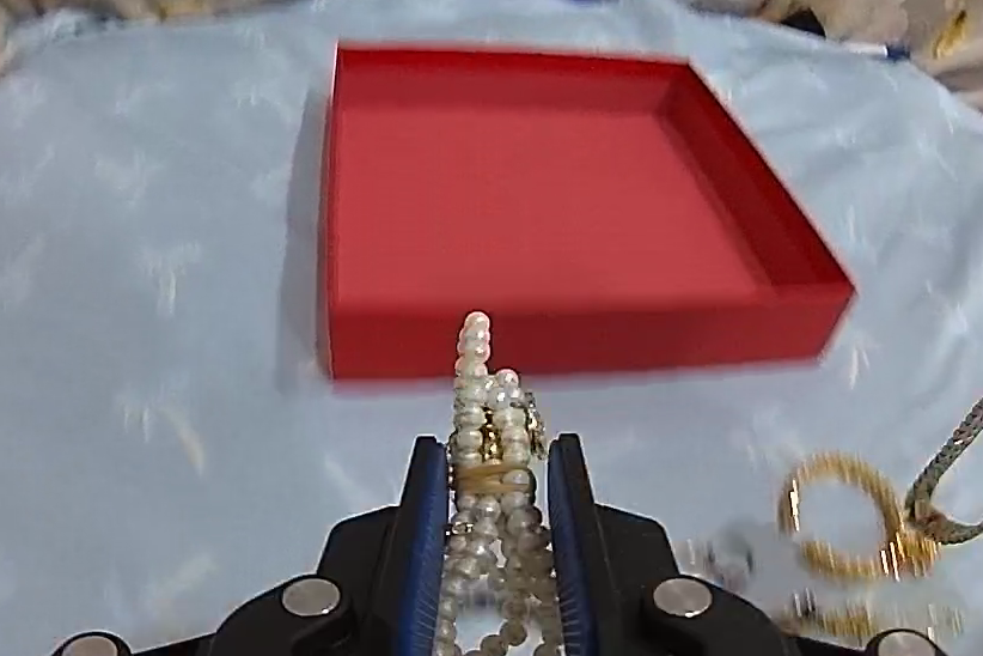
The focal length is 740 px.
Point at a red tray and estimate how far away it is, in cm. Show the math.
Position in the image: (597, 204)
Edge pixels: (323, 212), (801, 212)
Apparent size = 801 - 323 = 478 px
Actual size: about 25.9 cm
Depth = focal length * actual size / apparent size = 740 * 25.9 / 478 = 40.1 cm
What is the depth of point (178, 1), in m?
0.550
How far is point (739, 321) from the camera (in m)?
0.312
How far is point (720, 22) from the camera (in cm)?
60.7
